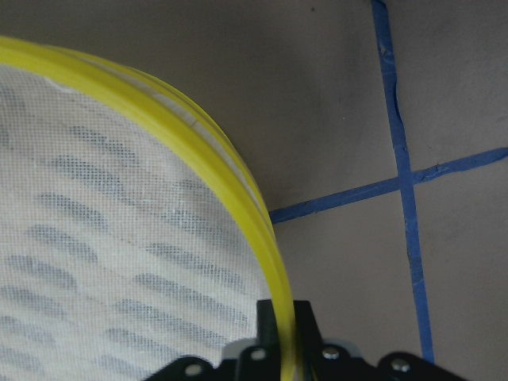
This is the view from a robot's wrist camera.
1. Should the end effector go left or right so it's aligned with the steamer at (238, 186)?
Left.
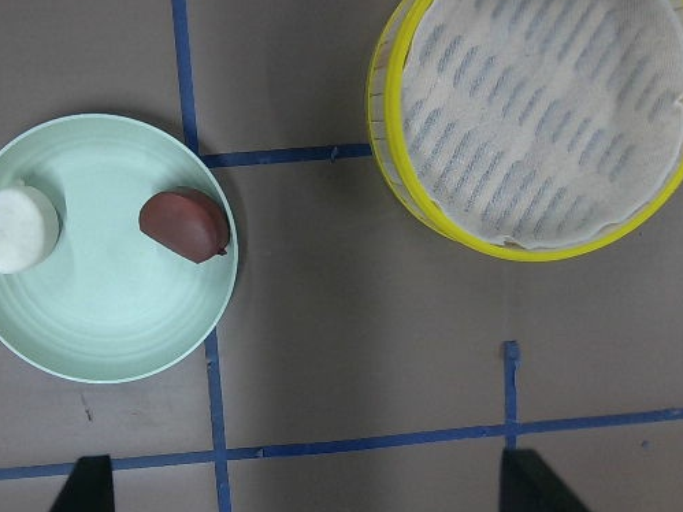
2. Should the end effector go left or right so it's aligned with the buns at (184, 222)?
Left.
